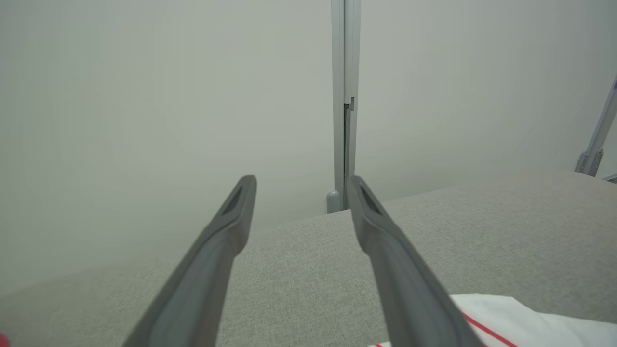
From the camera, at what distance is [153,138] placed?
513 mm

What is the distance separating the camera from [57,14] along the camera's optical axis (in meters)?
0.390

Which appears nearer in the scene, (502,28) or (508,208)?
(508,208)

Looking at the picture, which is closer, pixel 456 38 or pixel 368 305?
pixel 368 305

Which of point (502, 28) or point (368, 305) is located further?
point (502, 28)

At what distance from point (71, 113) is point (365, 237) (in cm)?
63.6

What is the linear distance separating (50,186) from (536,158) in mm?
1474

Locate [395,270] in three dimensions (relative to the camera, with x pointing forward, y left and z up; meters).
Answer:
(0.065, -0.024, -0.028)

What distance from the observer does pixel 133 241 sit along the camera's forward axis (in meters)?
0.593

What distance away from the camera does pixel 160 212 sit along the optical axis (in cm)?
58.2

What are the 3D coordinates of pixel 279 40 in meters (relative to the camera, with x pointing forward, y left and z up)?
(0.503, 0.060, 0.276)

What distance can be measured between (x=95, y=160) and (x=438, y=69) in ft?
2.815

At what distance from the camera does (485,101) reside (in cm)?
69.7

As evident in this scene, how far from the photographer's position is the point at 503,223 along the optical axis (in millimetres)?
328

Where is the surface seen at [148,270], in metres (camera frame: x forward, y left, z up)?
(0.308, 0.213, -0.137)

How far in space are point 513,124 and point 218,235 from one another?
1000 millimetres

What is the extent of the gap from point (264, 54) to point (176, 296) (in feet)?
1.749

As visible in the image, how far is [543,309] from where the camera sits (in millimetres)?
209

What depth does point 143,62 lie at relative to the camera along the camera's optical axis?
1.494ft

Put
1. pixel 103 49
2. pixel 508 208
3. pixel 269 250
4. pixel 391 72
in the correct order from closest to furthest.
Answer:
pixel 269 250 < pixel 508 208 < pixel 103 49 < pixel 391 72

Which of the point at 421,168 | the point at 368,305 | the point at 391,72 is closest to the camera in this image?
the point at 368,305

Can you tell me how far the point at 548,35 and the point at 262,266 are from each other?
1001 mm

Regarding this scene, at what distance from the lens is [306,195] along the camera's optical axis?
67.1 cm
